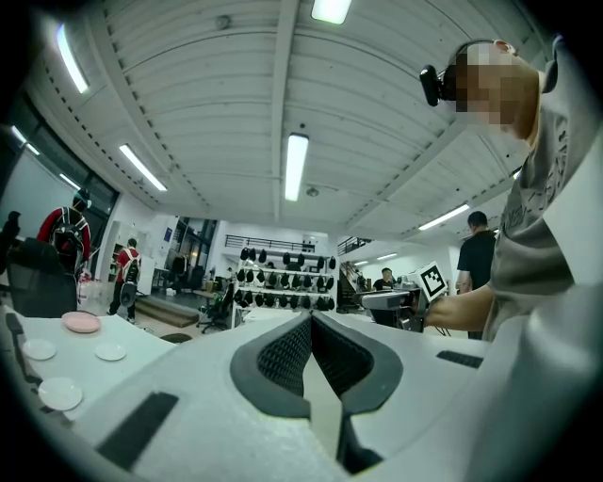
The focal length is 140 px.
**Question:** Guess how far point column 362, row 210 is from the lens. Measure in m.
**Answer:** 3.20

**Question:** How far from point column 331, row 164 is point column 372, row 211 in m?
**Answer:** 1.44

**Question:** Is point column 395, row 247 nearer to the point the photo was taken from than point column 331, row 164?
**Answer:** No

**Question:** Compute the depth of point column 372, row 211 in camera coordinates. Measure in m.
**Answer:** 2.86

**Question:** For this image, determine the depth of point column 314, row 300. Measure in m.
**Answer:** 2.87

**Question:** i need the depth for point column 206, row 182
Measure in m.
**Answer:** 2.44

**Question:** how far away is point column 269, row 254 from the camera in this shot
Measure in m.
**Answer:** 2.96

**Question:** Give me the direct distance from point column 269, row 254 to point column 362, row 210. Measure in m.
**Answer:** 2.34

